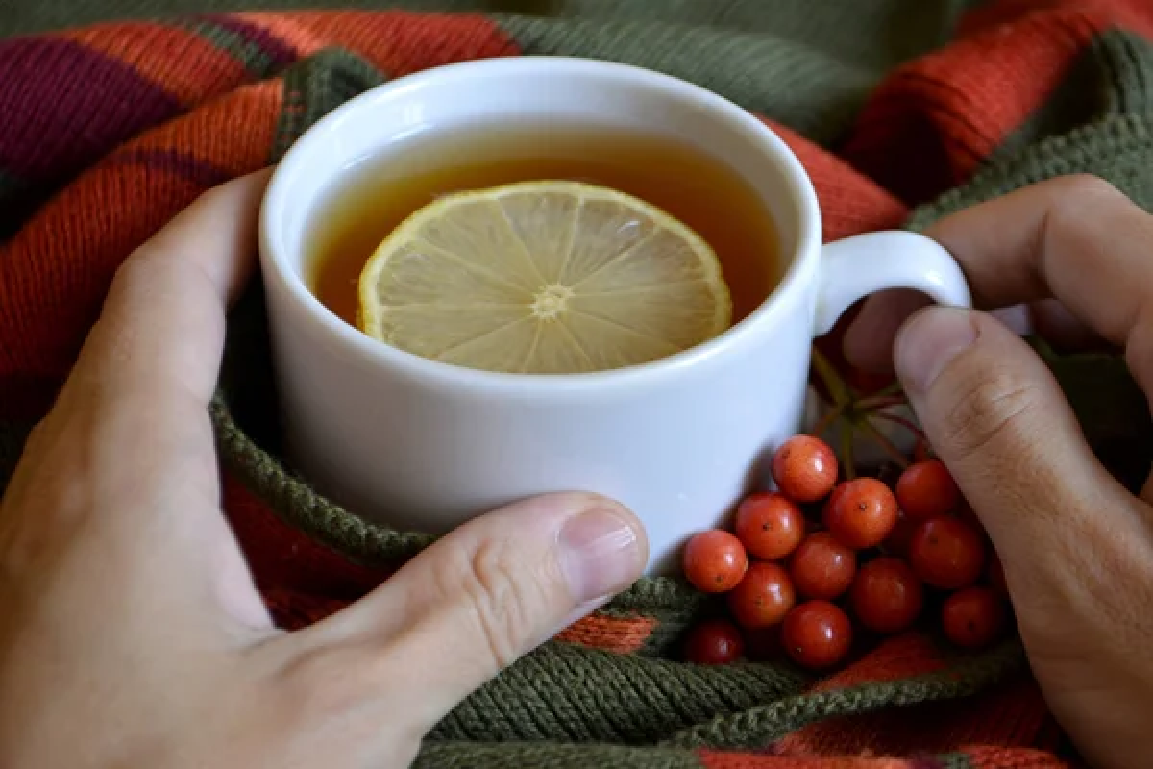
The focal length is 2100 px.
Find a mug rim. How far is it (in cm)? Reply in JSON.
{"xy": [537, 379], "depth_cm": 30.6}
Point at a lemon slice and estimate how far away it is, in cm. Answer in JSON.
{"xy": [544, 281], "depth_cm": 35.6}
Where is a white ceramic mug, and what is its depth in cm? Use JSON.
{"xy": [562, 421], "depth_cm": 30.8}
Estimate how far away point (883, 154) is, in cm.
43.4
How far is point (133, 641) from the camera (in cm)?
30.1
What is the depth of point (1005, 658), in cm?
33.5
